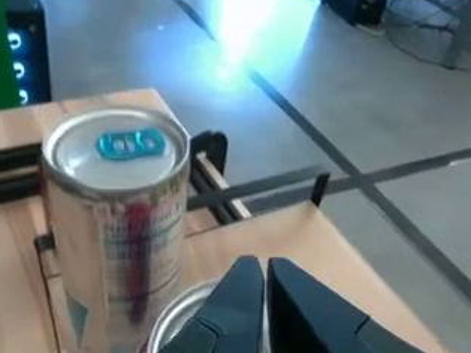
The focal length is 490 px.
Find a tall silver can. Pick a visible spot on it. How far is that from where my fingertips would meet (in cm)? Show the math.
Where the fingertips would meet: pixel (274, 281), depth ≈ 10.9 cm
Tall silver can: pixel (115, 153), depth ≈ 17.4 cm
Forward = object depth - fingertip depth = 17.4 - 10.9 = 6.5 cm
Right of the fingertips ≈ -5.1 cm
Down from the fingertips ≈ -3.5 cm
Straight-line distance = √(forward² + right² + down²) = √(6.5² + (-5.1)² + (-3.5)²) = 9.0 cm
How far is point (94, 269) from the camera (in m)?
0.19
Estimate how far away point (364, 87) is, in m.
2.67
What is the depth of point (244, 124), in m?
2.26
